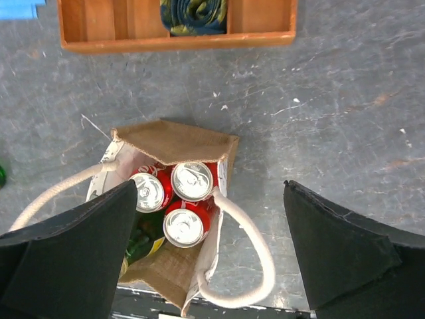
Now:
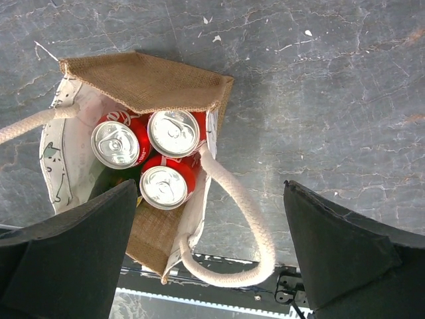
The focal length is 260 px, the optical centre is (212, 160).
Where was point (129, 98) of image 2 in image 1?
[159, 154]
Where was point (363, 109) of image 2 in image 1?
[350, 158]
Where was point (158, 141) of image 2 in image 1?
[179, 188]
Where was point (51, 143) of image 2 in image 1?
[95, 191]
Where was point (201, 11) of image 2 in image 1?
[211, 88]
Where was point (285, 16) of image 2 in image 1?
[277, 89]
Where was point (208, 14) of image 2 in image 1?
[216, 90]
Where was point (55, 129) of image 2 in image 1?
[99, 180]
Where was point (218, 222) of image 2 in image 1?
[231, 266]
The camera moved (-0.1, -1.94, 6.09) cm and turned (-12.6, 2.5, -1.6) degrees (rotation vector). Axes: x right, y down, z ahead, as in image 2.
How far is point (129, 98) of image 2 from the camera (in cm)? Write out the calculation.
In image 1: (159, 154)
Lens distortion: small
Without the rotation = (159, 154) rotated by (12.6, -2.5, 1.6) degrees = (146, 93)
Parallax in x = 146 - 129 = 17 px
Pixels from centre = 146 - 212 = -66 px
Depth = (focal length × move right - pixels from centre × move ahead) / parallax = (260 × (-0.1) - (-66) × 6.09) / 17 = (-26 - (-401.94)) / 17 = 375.94 / 17 = 22.1 cm
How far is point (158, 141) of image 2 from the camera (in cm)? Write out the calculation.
In image 1: (179, 188)
Lens distortion: small
Without the rotation = (179, 188) rotated by (12.6, -2.5, 1.6) degrees = (167, 129)
Parallax in y = 129 - 141 = -12 px
Pixels from centre = 129 - 160 = -31 px
Depth = (focal length × move down - pixels from centre × move ahead) / parallax = (260 × (-1.94) - (-31) × 6.09) / (-12) = (-504.4 - (-188.79)) / (-12) = -315.61 / (-12) = 26.3 cm
